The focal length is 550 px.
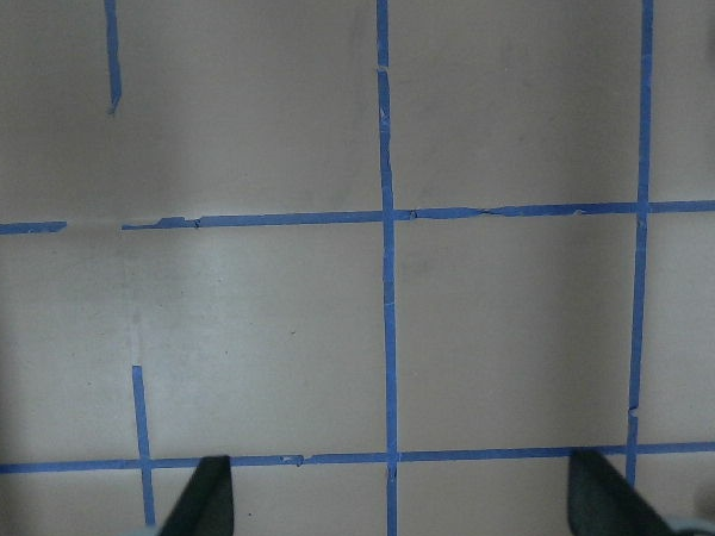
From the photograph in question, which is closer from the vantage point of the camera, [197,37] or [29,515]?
[197,37]

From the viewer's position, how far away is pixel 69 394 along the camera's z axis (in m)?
0.544

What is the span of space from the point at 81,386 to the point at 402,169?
0.376 m

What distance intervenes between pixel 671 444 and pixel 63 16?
27.84 inches

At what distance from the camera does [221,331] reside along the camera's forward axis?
0.536 m

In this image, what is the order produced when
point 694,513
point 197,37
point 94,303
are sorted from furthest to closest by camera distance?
point 694,513
point 94,303
point 197,37

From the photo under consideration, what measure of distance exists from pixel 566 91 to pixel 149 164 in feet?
1.275

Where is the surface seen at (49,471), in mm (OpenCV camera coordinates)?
(-310, 205, 555)

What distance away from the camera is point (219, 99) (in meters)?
0.504

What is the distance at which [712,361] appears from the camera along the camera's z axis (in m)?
0.542

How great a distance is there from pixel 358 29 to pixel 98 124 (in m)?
0.253

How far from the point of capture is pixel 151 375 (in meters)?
0.542

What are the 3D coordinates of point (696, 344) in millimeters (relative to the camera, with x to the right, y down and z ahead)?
(330, 75, 539)

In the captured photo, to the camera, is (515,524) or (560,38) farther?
(515,524)

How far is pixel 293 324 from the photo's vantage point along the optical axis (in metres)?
0.535

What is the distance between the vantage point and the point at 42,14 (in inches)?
19.40

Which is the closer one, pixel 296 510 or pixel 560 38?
pixel 560 38

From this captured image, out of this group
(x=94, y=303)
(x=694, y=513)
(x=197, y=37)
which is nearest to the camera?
(x=197, y=37)

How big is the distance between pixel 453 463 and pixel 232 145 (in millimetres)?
377

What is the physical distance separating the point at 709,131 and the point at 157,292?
53.7 cm

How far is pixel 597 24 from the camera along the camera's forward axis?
496mm

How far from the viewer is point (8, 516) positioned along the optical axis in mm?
562

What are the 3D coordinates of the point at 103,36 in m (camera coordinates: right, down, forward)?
(-0.229, -0.209, 0.496)
